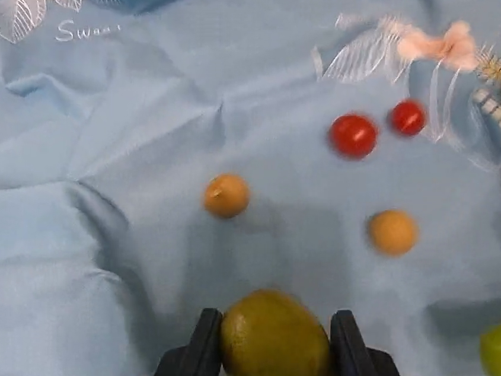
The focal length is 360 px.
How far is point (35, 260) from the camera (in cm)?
17.2
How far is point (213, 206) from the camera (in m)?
0.205
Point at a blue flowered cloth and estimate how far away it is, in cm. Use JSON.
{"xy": [44, 246], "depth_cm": 17.6}
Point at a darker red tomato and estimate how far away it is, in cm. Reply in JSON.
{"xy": [407, 118], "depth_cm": 23.7}
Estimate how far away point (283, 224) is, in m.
0.214
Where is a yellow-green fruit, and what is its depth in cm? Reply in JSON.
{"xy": [275, 348], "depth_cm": 9.8}
